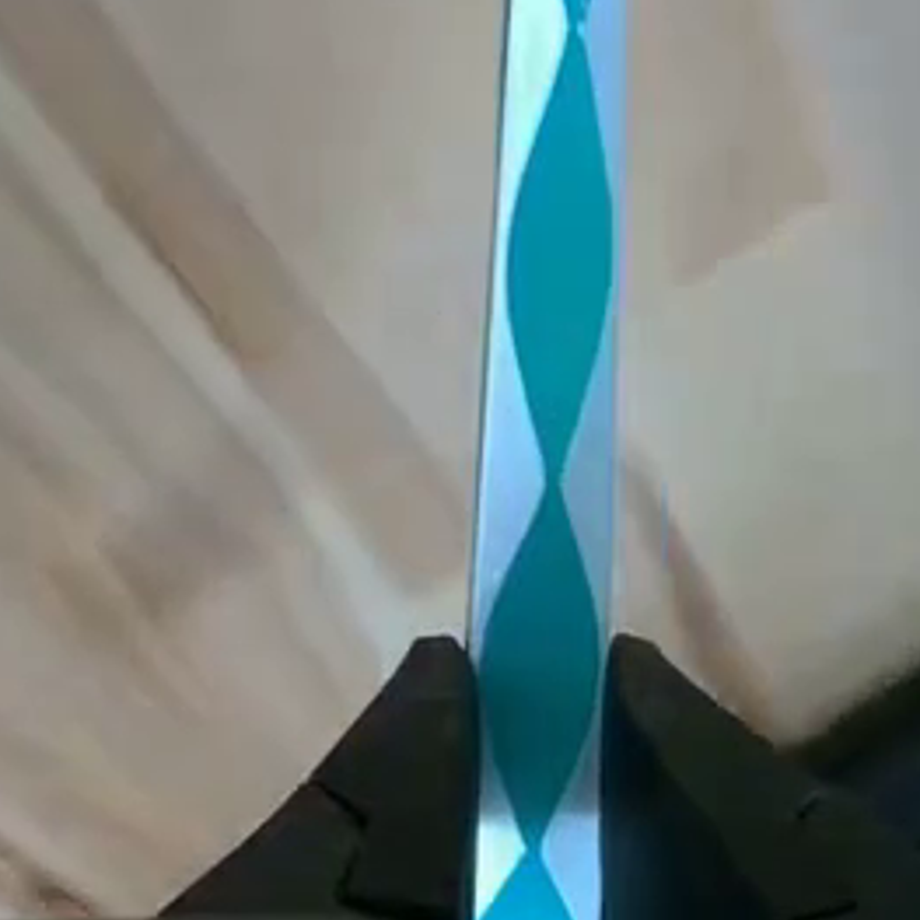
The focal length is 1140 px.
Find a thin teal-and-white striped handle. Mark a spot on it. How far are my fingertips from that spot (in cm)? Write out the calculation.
Where the fingertips would meet: at (550, 703), depth ≈ 11.0 cm
Thin teal-and-white striped handle: at (550, 362), depth ≈ 9.9 cm
Forward = object depth - fingertip depth = 9.9 - 11.0 = -1.1 cm
Right of the fingertips ≈ -0.1 cm
Down from the fingertips ≈ -3.2 cm
Total distance = √(forward² + right² + down²) = √((-1.1)² + (-0.1)² + (-3.2)²) = 3.4 cm
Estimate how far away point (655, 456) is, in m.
0.20
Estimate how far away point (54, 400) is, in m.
0.16
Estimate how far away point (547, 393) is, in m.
0.10
